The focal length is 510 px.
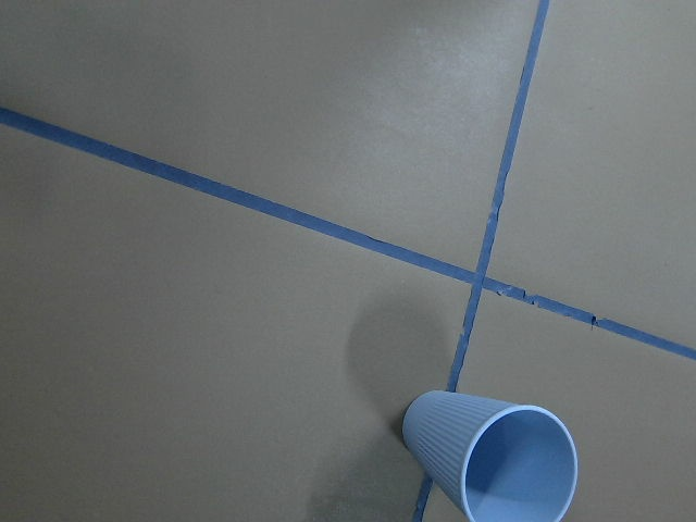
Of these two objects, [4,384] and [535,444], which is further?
[535,444]

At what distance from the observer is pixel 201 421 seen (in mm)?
340

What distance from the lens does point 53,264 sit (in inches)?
12.32

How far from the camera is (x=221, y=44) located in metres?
0.350

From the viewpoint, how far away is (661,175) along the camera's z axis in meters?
0.488

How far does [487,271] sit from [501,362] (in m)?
0.077

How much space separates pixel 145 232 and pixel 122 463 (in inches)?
5.89

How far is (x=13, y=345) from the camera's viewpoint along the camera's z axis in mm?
305

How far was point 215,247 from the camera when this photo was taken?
346 mm

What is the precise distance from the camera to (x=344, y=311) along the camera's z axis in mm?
376

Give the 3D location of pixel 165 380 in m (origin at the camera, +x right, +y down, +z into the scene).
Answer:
(-0.120, 0.077, 0.333)

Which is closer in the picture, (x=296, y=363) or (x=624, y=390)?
(x=296, y=363)

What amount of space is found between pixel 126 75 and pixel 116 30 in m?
0.029

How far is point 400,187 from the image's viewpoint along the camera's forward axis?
0.394 meters

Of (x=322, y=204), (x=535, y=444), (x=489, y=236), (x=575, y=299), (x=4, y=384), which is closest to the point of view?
(x=4, y=384)

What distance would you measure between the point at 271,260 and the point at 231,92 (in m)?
0.120

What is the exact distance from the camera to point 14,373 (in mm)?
305

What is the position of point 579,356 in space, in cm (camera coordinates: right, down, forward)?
(20.4, 8.2, 44.9)

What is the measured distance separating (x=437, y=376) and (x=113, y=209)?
26.5 cm

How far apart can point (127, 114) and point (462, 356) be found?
30.3cm

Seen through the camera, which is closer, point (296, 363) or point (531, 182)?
point (296, 363)

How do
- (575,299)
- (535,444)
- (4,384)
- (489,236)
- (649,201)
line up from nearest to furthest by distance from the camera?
1. (4,384)
2. (535,444)
3. (489,236)
4. (575,299)
5. (649,201)

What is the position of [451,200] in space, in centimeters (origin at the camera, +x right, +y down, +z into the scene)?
(8.3, -5.1, 40.9)
